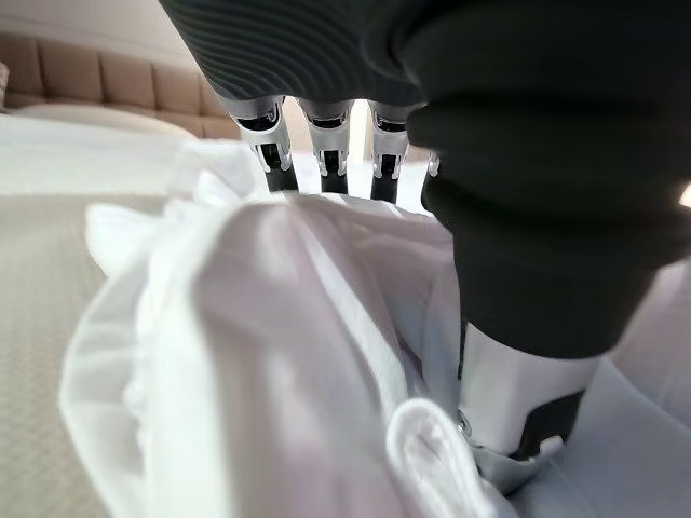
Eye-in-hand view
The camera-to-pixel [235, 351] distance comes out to 0.076 m.
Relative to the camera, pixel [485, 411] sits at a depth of 0.069 m.
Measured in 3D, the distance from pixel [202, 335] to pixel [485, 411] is 0.064 m.
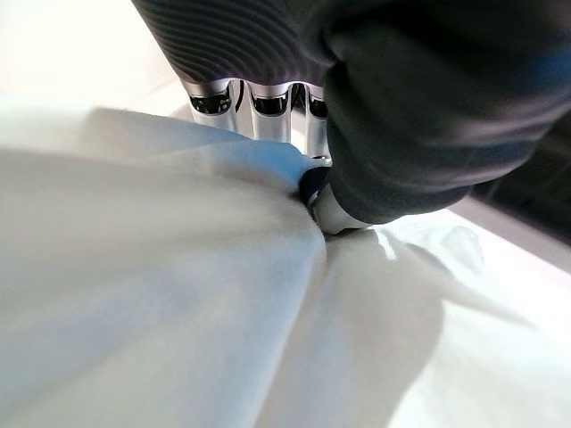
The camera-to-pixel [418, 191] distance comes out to 0.079 m.
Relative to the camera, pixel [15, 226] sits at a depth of 0.119 m.
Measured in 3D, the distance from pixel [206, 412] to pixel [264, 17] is 0.137 m.
